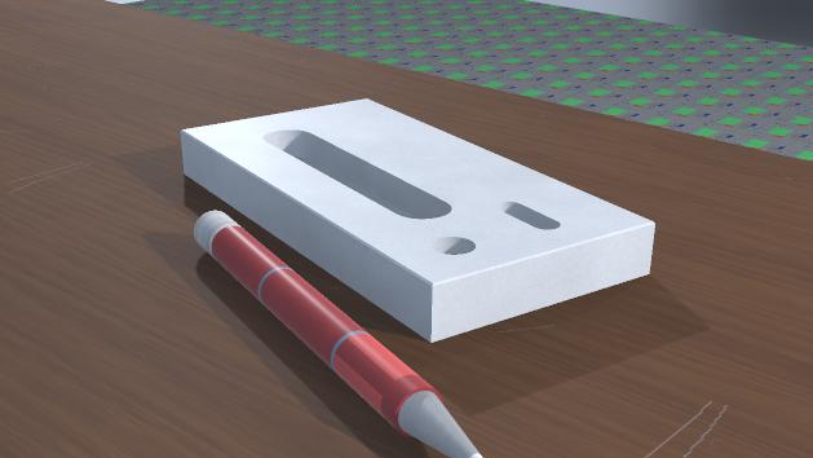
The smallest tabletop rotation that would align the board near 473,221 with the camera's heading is 34°.
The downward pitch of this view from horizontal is 22°.
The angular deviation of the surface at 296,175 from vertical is 90°.
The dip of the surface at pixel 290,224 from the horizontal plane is 90°.
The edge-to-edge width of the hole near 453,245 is 1.2 cm.
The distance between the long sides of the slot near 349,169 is 1.7 cm.
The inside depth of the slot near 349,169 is 1.0 cm.
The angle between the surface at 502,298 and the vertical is 0°.
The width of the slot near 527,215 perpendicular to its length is 0.8 cm.
